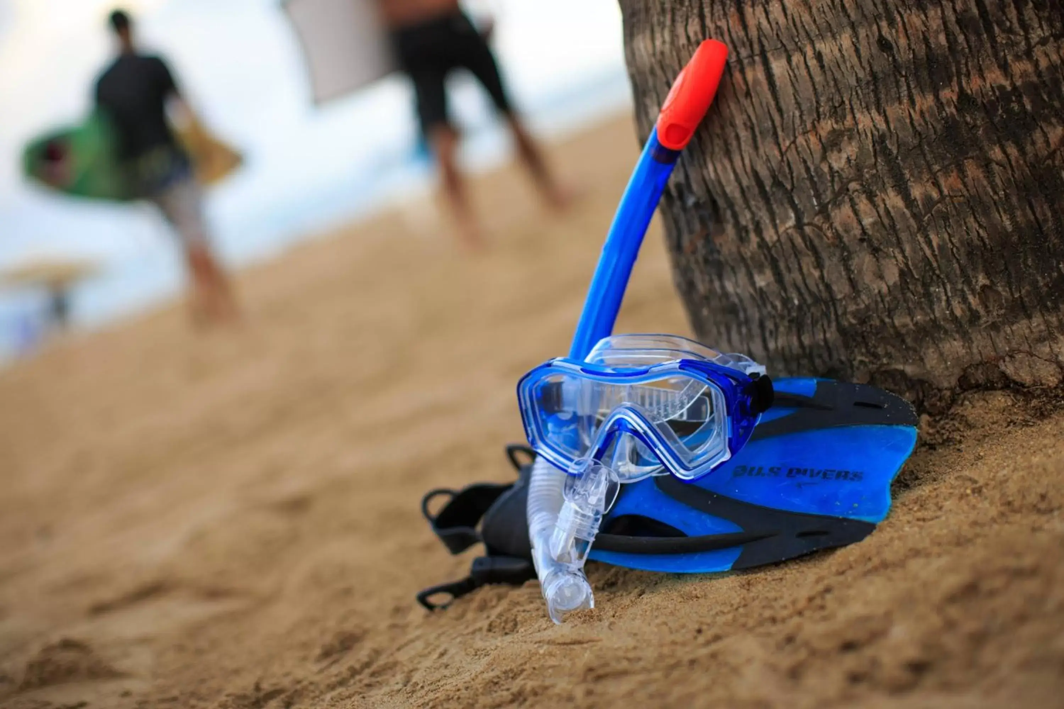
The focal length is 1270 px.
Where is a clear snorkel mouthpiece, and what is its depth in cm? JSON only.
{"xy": [579, 532], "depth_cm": 87.9}
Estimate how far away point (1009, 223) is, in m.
0.841
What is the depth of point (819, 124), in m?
0.860
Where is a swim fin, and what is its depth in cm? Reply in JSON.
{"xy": [720, 510], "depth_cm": 86.1}
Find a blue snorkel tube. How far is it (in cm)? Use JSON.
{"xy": [603, 316], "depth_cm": 91.6}
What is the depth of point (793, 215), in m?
0.884
